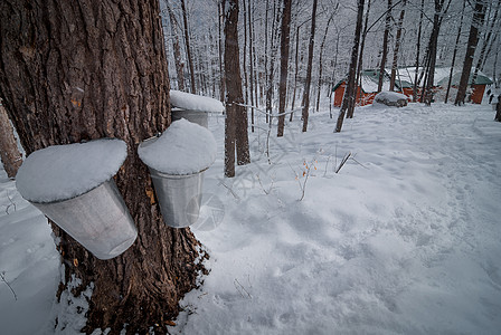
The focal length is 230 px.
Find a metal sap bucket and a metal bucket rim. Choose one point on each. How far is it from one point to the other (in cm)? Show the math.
Metal sap bucket: pixel (95, 220), depth ≈ 71.9 cm
Metal bucket rim: pixel (75, 195), depth ≈ 60.5 cm
Gap in the image plane ≈ 9.3 cm
Depth gap = 71.9 − 60.5 = 11.4 cm
Distance = √(gap in the image plane² + depth gap²) = √(9.3² + 11.4²) = 14.7 cm
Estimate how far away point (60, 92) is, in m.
0.723
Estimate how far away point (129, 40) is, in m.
0.768
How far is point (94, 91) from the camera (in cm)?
74.9
